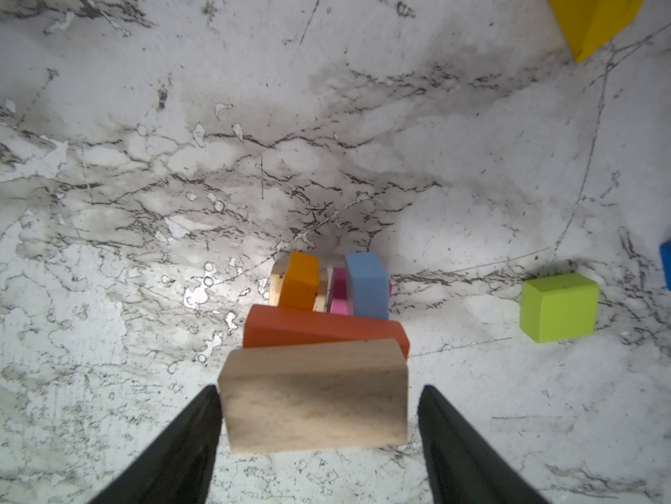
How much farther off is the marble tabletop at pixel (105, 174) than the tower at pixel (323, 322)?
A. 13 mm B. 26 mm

B.

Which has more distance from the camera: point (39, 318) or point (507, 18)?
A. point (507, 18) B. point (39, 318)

B.

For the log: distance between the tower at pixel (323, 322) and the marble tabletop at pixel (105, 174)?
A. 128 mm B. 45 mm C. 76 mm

A.

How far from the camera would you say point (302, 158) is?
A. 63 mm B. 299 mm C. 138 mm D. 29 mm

C.

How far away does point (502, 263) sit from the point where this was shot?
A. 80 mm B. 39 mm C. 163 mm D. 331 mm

C.

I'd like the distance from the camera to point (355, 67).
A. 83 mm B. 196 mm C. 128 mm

C.

